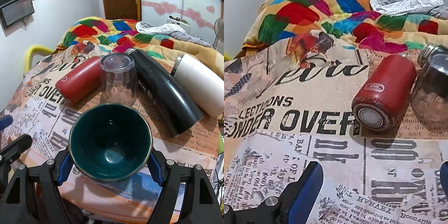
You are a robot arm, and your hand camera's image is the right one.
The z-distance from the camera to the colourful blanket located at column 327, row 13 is 74.3 centimetres.
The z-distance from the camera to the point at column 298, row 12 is 63.6 centimetres.
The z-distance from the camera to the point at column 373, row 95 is 20.3 centimetres.
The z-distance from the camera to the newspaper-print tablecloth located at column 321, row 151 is 23.3 centimetres.
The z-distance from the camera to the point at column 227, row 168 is 25.4 centimetres.
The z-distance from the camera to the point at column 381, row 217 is 16.6 centimetres.
